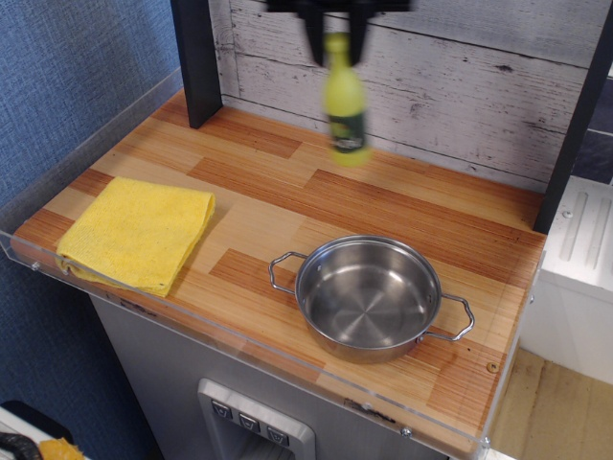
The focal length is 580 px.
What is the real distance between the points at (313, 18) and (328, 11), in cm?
1.3
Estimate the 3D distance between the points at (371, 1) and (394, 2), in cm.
1.8
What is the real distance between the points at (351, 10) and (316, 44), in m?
0.037
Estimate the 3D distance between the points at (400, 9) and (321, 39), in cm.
5.7
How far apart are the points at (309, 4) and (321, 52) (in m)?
0.038
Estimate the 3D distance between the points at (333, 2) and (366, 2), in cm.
2.4
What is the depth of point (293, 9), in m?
0.400
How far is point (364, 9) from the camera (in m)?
0.385
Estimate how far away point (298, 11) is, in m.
0.401
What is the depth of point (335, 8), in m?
0.396
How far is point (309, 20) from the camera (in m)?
0.395
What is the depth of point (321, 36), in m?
0.405
